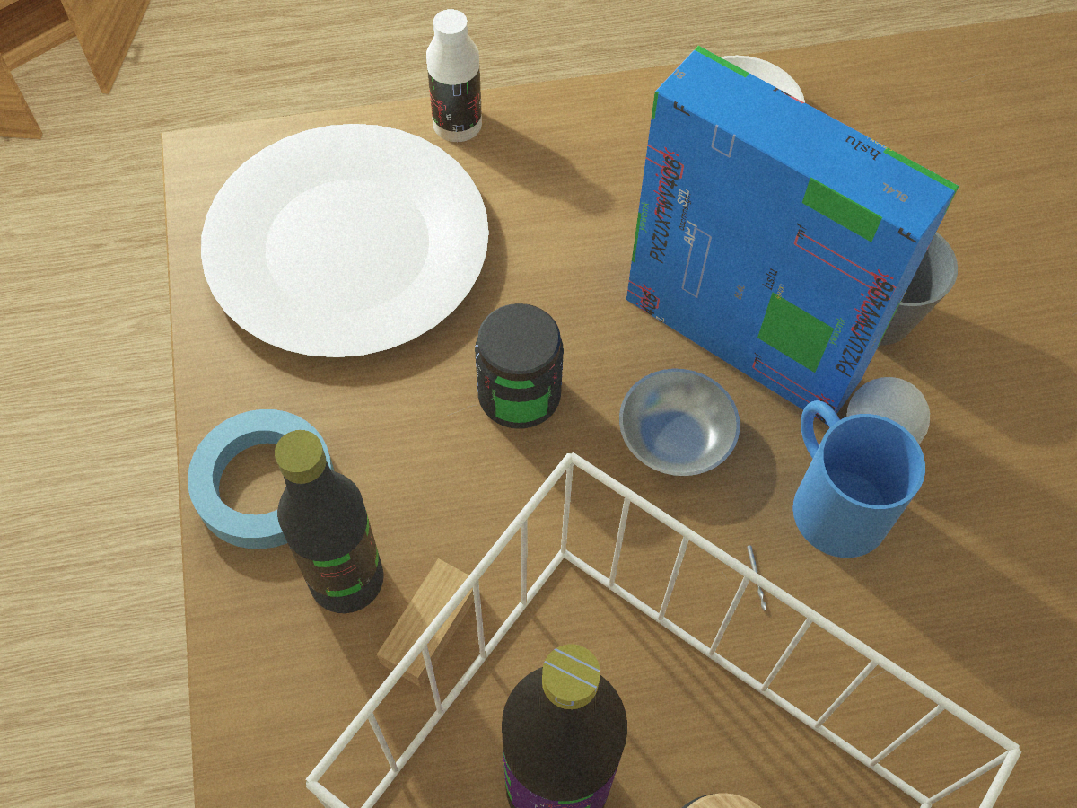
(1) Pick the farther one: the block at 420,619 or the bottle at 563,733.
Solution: I think the block.
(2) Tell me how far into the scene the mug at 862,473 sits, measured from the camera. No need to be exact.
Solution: It's roughly 39 in from the lens.
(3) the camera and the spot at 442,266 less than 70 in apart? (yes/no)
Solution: Yes
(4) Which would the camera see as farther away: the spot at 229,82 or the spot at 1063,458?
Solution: Farther: the spot at 229,82
